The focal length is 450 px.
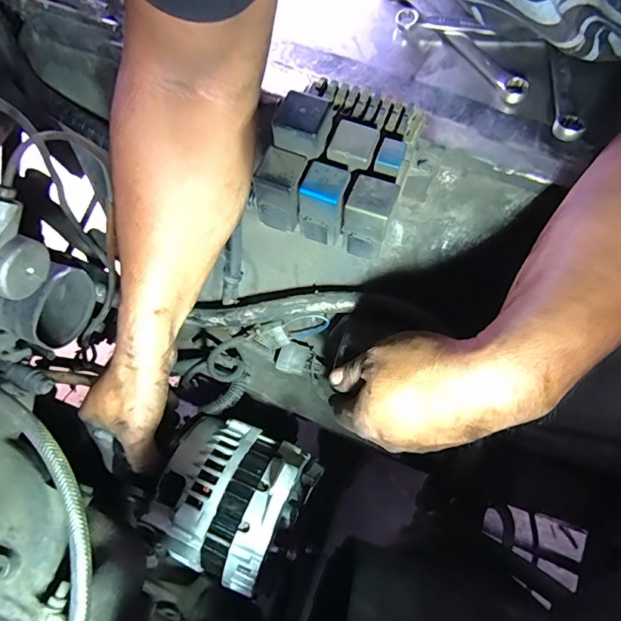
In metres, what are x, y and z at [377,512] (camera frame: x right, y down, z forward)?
(0.160, 0.482, 1.082)

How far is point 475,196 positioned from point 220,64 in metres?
0.215

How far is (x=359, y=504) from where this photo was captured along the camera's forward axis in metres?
1.096

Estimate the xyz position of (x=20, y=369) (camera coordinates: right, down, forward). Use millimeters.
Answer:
(-239, 49, 375)

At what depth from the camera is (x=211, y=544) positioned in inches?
16.35

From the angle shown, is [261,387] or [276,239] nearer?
[276,239]

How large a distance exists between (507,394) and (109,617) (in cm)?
33.4

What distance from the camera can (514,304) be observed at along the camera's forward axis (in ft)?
0.921

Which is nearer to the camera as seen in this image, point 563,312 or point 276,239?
point 563,312

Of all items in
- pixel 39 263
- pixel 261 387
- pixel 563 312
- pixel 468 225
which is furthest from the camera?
pixel 261 387

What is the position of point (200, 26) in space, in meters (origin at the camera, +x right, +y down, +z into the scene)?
(-0.061, -0.158, 0.247)

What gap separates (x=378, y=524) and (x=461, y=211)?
0.905 meters

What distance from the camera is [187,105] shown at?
1.011 ft

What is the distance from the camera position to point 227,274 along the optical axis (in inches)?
17.31

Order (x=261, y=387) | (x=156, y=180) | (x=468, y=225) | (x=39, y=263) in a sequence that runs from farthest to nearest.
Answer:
(x=261, y=387), (x=468, y=225), (x=156, y=180), (x=39, y=263)

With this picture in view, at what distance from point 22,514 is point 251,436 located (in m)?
0.200

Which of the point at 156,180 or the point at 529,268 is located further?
the point at 156,180

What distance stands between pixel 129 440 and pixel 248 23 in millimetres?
345

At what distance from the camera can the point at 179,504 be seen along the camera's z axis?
421mm

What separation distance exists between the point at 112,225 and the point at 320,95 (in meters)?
0.199

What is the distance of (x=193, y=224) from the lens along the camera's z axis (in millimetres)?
353

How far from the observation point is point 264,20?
27.8cm

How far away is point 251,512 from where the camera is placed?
0.413m
